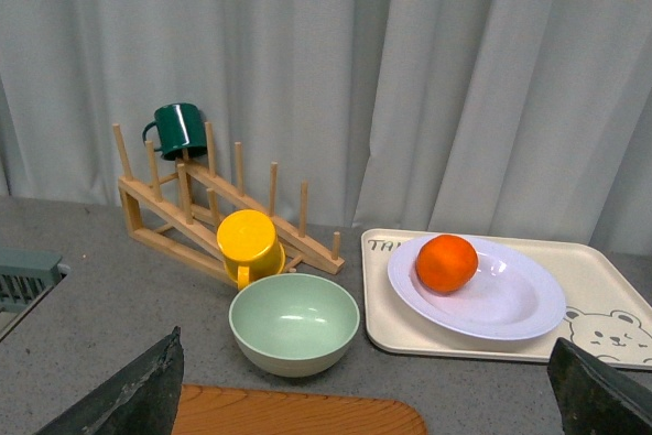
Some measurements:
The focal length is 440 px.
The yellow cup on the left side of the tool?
yes

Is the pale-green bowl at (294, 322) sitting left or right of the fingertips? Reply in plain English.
It's left for the pale-green bowl.

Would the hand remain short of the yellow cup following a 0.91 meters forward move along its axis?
no

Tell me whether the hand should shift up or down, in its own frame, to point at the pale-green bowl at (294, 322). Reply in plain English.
It's down in the gripper's frame.

